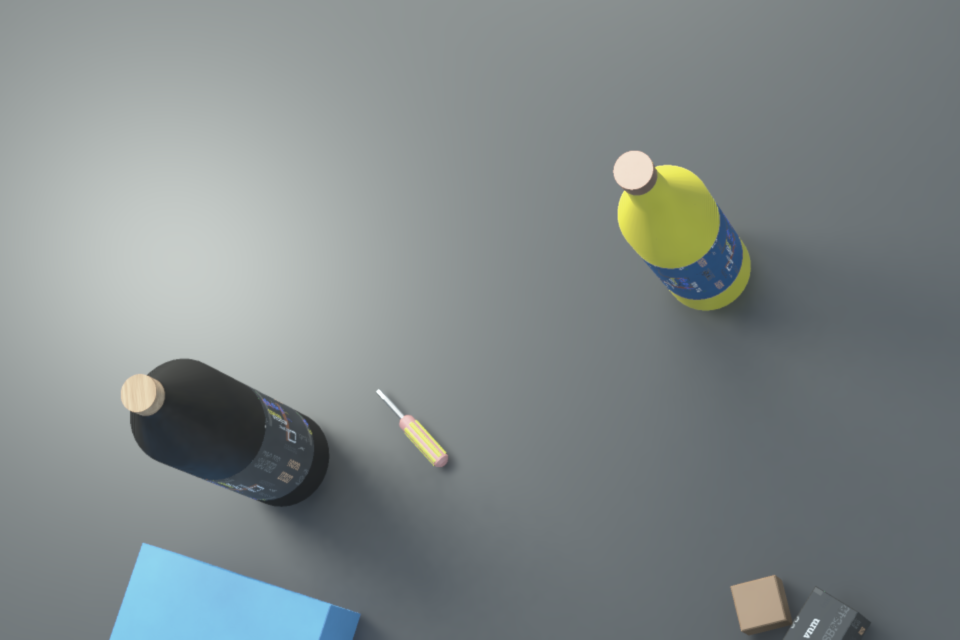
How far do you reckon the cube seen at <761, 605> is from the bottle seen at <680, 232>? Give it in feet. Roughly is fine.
1
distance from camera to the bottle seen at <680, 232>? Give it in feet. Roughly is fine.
6
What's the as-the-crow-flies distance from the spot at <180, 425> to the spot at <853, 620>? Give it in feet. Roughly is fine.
2
